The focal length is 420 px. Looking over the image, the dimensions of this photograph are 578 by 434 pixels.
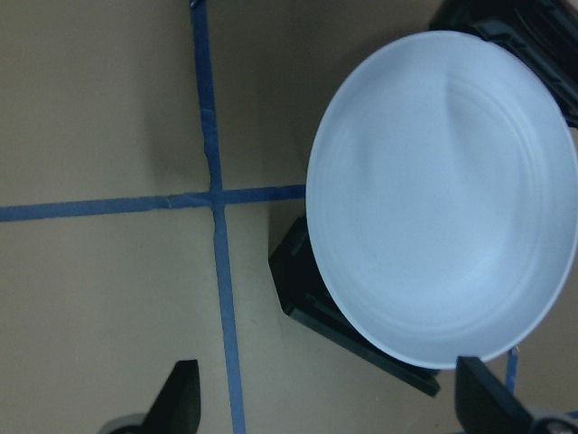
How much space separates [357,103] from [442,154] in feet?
0.239

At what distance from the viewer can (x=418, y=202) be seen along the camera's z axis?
0.284 meters

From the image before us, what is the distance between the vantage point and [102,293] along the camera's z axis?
11.36 inches

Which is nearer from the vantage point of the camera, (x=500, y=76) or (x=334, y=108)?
(x=334, y=108)

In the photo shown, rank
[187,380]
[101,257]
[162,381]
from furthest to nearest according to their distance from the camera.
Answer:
[162,381] → [101,257] → [187,380]

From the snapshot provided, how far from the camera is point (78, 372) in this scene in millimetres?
300

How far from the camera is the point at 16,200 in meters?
0.264

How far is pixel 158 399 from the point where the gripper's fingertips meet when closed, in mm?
65

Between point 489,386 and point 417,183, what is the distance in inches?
6.98

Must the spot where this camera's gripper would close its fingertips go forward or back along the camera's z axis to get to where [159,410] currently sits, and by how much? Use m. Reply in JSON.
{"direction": "back", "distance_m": 0.046}

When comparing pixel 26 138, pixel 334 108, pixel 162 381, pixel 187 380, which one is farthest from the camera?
pixel 162 381

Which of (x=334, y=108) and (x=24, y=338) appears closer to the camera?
(x=334, y=108)

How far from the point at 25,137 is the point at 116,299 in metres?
0.120

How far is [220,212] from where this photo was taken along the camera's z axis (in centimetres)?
28.9

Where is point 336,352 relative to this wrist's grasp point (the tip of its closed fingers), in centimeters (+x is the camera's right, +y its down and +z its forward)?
(2.3, 5.1, 17.7)

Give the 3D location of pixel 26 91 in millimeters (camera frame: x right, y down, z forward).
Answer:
(-160, -75, 250)

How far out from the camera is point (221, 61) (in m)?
0.265

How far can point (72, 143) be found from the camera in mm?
261

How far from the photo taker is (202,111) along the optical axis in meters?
0.269

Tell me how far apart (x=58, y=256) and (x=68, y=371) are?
0.287ft

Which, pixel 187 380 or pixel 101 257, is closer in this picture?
pixel 187 380

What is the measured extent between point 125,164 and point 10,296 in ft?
0.390

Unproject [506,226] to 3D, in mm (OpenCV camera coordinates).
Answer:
(150, 7, 293)

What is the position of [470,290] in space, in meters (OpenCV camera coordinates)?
(0.124, 0.052, 0.292)

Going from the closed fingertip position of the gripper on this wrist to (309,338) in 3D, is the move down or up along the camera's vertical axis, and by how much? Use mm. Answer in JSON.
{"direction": "down", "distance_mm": 38}

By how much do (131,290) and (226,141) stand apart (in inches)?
4.86

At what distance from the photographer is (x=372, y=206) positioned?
276 millimetres
